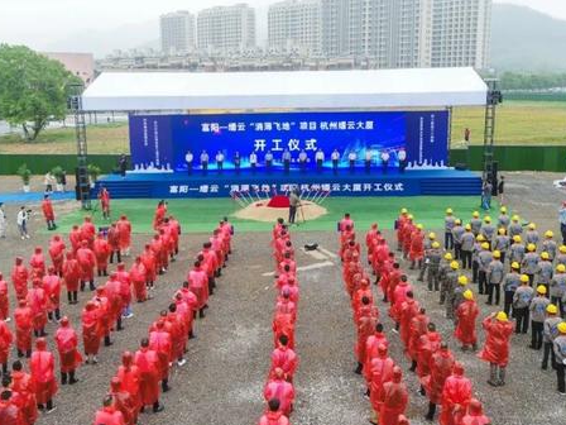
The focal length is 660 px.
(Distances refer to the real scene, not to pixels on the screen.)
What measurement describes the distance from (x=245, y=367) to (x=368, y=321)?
2216 mm

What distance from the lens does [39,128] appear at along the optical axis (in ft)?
153

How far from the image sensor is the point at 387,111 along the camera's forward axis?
26761 mm

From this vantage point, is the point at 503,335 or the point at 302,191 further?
the point at 302,191

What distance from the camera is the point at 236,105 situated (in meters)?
23.7

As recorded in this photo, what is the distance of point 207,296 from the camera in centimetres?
1354

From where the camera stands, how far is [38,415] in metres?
9.02

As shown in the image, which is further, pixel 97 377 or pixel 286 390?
pixel 97 377

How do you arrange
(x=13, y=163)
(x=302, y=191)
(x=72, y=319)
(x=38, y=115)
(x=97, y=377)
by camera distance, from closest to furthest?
(x=97, y=377) < (x=72, y=319) < (x=302, y=191) < (x=13, y=163) < (x=38, y=115)

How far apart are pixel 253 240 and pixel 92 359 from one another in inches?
333

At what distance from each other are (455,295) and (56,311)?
7691 mm

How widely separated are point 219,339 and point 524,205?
15339mm

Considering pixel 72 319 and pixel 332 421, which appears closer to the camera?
pixel 332 421

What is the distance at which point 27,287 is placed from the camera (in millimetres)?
13304

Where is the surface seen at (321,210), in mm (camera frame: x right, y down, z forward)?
(1348, -66, 22958)

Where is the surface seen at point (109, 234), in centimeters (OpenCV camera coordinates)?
(-443, 56, 1694)

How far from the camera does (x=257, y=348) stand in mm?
11437

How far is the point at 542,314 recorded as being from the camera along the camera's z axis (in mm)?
10763

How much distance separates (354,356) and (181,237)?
9810 mm

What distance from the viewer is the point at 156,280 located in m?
15.4

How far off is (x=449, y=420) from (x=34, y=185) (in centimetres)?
2620

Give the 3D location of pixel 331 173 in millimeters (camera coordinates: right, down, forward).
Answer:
(1939, -1531, 26178)

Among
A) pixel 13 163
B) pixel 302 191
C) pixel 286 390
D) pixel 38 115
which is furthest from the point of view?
pixel 38 115
